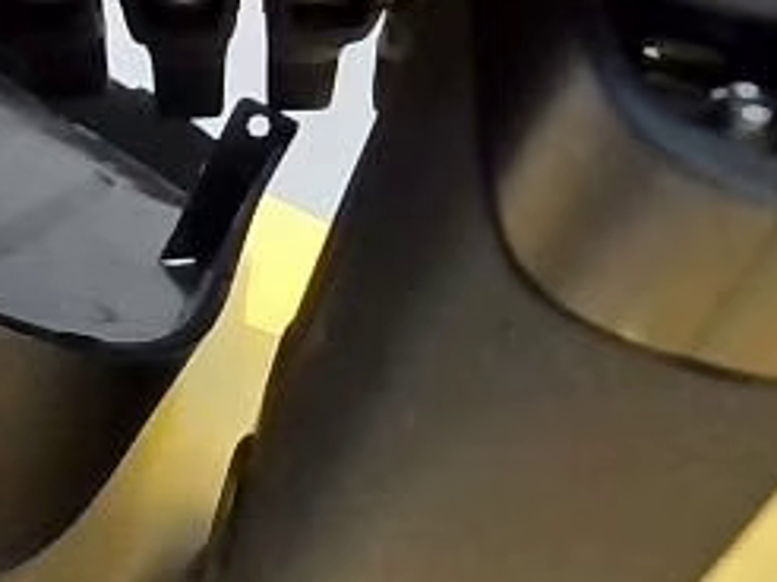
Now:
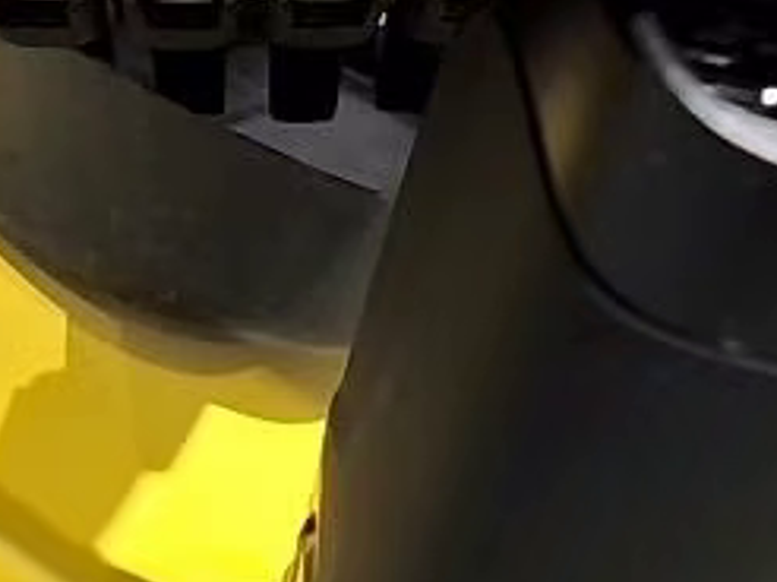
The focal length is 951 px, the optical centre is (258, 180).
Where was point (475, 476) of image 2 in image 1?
on the gripper
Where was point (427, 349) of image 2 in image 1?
on the gripper
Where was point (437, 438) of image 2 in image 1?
on the gripper
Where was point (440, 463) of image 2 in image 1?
on the gripper
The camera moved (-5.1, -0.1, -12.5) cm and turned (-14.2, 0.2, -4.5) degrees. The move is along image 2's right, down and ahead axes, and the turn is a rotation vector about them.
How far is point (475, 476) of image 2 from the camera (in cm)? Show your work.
Match in image 1: it moves with the camera, so can't triangulate
Depth ≈ 6.0 cm
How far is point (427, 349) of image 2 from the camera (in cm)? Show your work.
Match in image 1: it moves with the camera, so can't triangulate
Depth ≈ 6.3 cm
